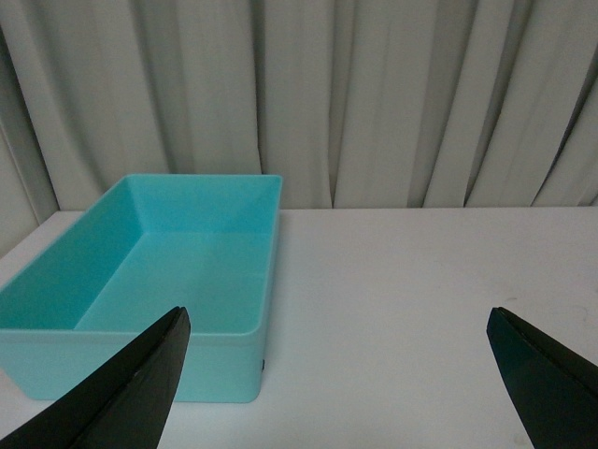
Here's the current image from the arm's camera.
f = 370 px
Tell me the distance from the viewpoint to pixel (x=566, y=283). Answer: Pixel (x=566, y=283) sits 51.0 cm from the camera.
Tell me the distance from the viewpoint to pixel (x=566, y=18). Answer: Pixel (x=566, y=18) sits 49.9 cm from the camera.
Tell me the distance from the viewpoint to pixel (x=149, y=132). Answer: Pixel (x=149, y=132) sits 56.0 cm from the camera.
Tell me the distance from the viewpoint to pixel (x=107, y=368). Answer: Pixel (x=107, y=368) sits 7.3 cm from the camera.
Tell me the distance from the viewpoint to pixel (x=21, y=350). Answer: Pixel (x=21, y=350) sits 30.7 cm from the camera.
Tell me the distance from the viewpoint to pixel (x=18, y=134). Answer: Pixel (x=18, y=134) sits 55.6 cm from the camera.
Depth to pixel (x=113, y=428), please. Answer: The camera is separated from pixel (x=113, y=428) by 6.7 cm.
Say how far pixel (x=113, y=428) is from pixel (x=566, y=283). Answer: The distance of pixel (x=113, y=428) from pixel (x=566, y=283) is about 60.1 cm.
